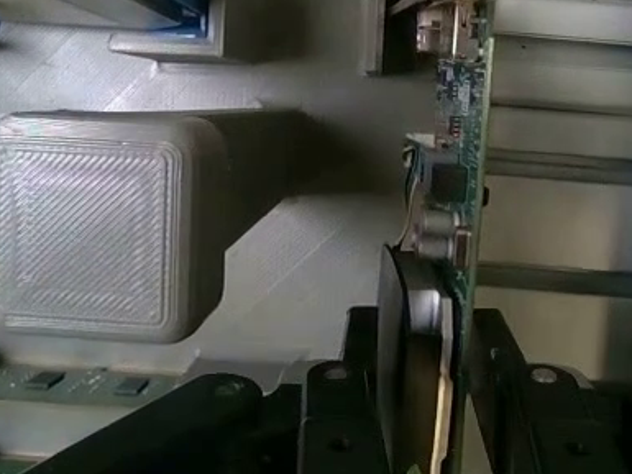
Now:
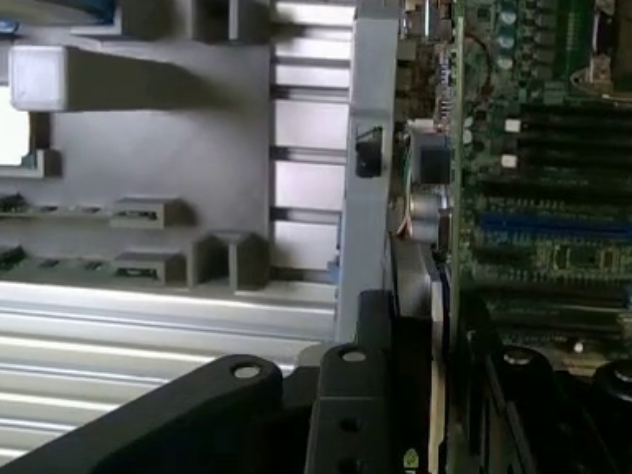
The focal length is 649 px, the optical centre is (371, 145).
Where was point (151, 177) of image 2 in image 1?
[247, 323]
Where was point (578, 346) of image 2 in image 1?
out of view
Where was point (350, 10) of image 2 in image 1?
out of view
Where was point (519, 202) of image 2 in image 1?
out of view
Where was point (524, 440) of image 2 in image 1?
on the gripper
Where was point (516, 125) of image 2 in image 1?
out of view
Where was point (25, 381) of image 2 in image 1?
out of view
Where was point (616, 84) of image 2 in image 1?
out of view
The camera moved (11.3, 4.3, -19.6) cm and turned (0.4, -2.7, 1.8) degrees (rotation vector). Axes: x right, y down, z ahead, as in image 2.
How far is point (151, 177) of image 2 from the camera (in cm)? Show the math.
In image 1: (247, 323)
Lens distortion: small
Corrected for the turn = (247, 323) rotated by (-0.4, 2.7, -1.8) degrees = (284, 330)
Parallax in y = 330 − 177 = 153 px
Pixels from centre = 330 − 145 = 185 px
Depth = (focal length × move down − pixels from centre × move ahead) ÷ parallax = (649 × 4.3 − 185 × (-19.6)) ÷ 153 = (2790.7 − (-3626)) ÷ 153 = 6416.7 ÷ 153 = 41.9 cm
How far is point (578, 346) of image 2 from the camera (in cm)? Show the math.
In image 1: out of view, so can't triangulate
Estimated depth ≈ 38.2 cm
